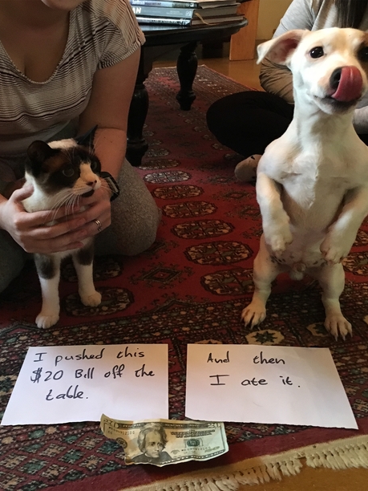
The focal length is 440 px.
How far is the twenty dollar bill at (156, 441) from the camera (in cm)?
74.6
